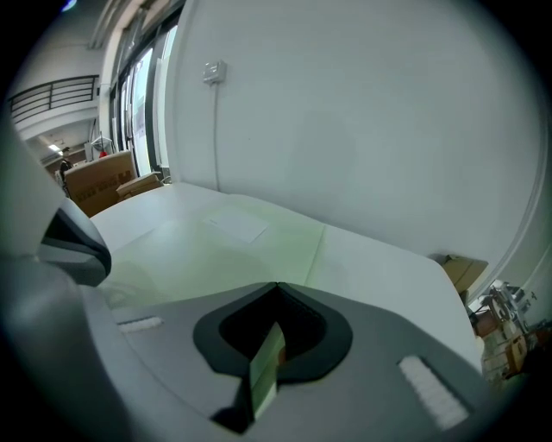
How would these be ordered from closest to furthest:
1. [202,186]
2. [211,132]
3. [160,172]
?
1. [211,132]
2. [202,186]
3. [160,172]

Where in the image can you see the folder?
[237, 225]

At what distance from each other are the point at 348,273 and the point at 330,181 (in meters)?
0.285

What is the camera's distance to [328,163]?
378 mm

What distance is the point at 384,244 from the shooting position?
315 mm

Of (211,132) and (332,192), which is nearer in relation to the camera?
(332,192)

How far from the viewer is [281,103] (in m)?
0.336

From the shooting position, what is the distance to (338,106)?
288 millimetres

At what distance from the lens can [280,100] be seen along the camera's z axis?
0.332 metres

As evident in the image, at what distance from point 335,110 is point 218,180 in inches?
20.85

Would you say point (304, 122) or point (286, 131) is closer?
point (304, 122)

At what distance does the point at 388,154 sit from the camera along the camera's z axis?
0.295 m

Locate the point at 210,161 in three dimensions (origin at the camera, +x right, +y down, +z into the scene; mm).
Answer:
(-298, -260, 524)

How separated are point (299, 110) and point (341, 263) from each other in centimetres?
44.1

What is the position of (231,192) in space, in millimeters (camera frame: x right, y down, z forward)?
(-204, -116, 565)

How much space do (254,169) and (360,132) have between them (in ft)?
1.239

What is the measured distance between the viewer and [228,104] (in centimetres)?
38.4

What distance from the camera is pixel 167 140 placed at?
1.712ft
